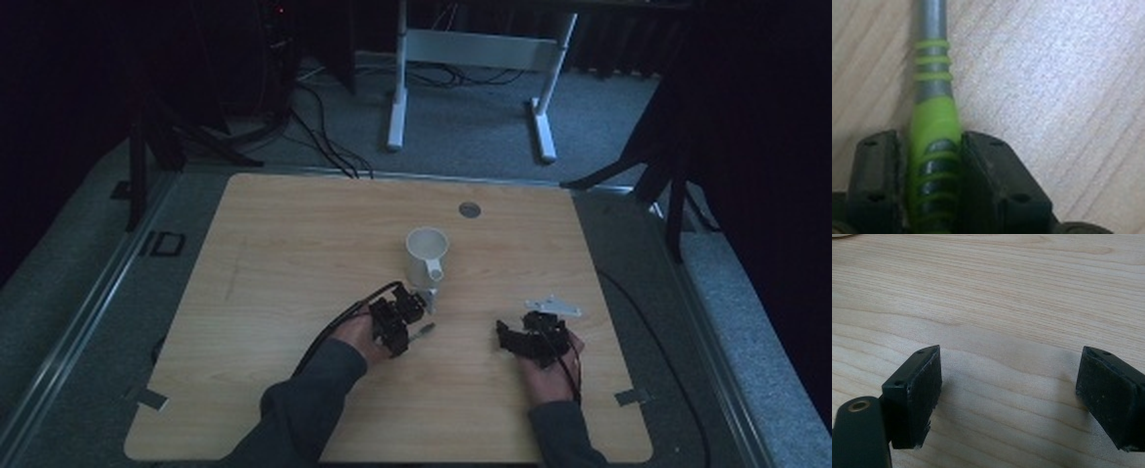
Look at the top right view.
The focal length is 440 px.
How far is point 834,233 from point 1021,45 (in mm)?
64

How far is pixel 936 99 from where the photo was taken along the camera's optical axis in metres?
0.09

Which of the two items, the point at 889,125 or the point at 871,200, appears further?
the point at 889,125

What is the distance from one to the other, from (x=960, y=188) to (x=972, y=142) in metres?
0.01

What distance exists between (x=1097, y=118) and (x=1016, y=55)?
2.6cm

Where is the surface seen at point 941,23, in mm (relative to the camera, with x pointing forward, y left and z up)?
(102, 11, 21)

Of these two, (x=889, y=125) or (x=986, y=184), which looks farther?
(x=889, y=125)

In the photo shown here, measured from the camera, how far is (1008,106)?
11.2 cm

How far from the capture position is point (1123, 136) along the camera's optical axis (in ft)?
0.39

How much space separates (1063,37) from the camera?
0.368 feet

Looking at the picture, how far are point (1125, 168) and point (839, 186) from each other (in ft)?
0.24

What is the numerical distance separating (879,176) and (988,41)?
0.154 feet

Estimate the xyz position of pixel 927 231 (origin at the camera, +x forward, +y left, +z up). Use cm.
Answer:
(9.0, 1.3, -2.4)

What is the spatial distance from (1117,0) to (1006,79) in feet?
0.10

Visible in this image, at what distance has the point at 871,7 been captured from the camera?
3.96 inches

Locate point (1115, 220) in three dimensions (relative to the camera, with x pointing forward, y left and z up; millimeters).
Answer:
(123, -32, -28)

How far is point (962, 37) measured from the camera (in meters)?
0.11

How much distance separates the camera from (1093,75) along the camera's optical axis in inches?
4.54

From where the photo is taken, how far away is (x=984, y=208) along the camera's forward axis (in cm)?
7.7

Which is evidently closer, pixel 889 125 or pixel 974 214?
pixel 974 214

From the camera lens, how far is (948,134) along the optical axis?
3.50 inches
